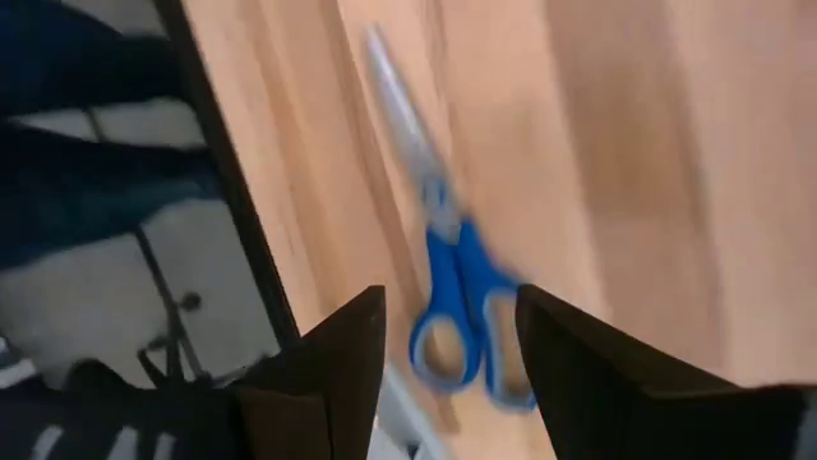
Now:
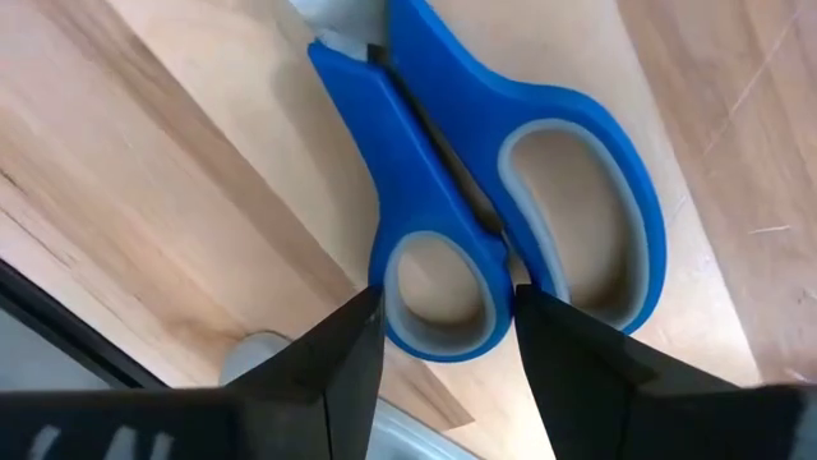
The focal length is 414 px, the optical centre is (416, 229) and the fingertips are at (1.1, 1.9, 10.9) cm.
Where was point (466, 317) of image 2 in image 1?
[453, 368]
